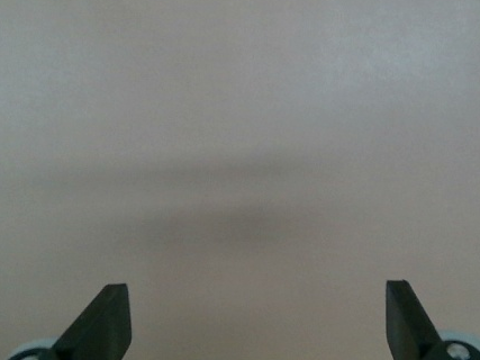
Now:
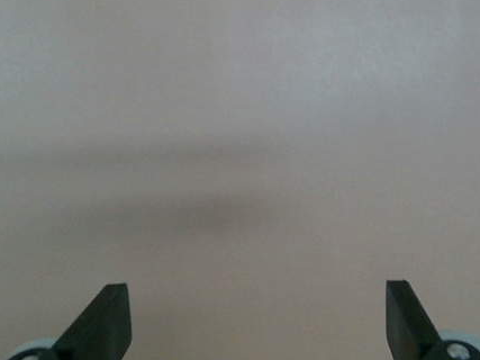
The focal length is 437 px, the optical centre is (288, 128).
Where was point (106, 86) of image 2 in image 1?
[131, 83]
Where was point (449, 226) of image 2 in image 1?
[467, 213]
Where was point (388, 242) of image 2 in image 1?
[405, 229]
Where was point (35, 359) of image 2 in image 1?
on the gripper
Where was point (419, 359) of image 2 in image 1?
on the gripper
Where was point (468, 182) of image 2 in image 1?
out of view
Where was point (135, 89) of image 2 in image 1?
[157, 86]
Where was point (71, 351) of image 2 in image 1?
on the gripper
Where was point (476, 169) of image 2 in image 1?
out of view
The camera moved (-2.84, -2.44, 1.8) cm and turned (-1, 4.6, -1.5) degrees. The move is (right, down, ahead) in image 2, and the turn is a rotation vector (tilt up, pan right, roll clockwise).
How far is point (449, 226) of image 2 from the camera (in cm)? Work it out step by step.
Same point in image 1: (467, 213)
Lens distortion: small
Corrected for the turn = (467, 213) rotated by (1, -4.6, 1.5) degrees = (425, 207)
Disparity in x = 425 − 449 = -24 px
Pixels from centre = 425 − 288 = 137 px
Depth = (focal length × move right − pixels from centre × move ahead) ÷ disparity = (437 × (-2.84) − 137 × 1.8) ÷ (-24) = (-1241.08 − 246.6) ÷ (-24) = -1487.68 ÷ (-24) = 62.0 cm
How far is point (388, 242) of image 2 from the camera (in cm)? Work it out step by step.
Same point in image 1: (405, 229)
Lens distortion: small
Corrected for the turn = (405, 229) rotated by (1, -4.6, 1.5) degrees = (365, 222)
Disparity in x = 365 − 388 = -23 px
Pixels from centre = 365 − 288 = 77 px
Depth = (focal length × move right − pixels from centre × move ahead) ÷ disparity = (437 × (-2.84) − 77 × 1.8) ÷ (-23) = (-1241.08 − 138.6) ÷ (-23) = -1379.68 ÷ (-23) = 60.0 cm
